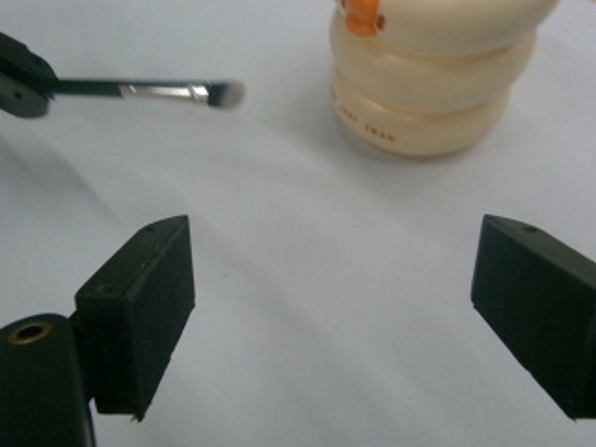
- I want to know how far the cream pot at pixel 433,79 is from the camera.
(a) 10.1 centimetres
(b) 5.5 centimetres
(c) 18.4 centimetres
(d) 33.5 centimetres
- (c)
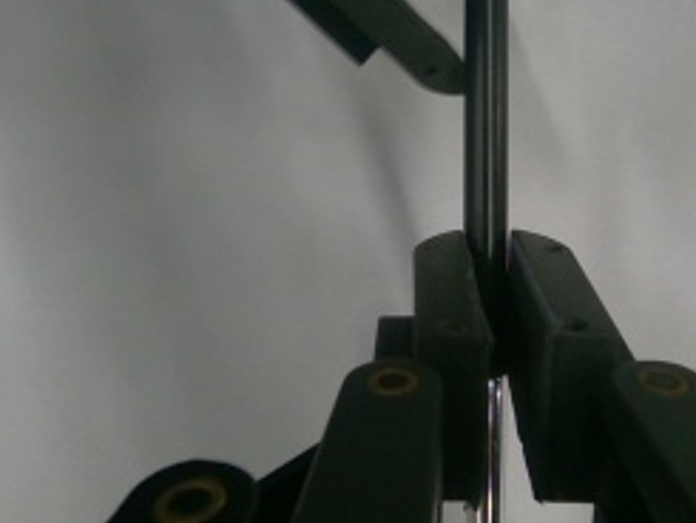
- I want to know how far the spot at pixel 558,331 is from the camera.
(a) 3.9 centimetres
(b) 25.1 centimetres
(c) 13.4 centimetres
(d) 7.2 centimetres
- (d)
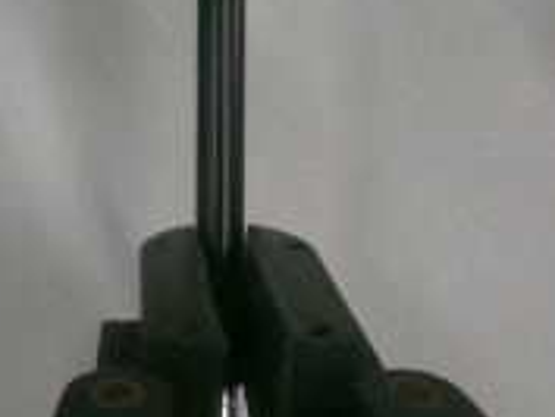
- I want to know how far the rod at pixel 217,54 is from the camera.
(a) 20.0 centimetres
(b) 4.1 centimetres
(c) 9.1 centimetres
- (c)
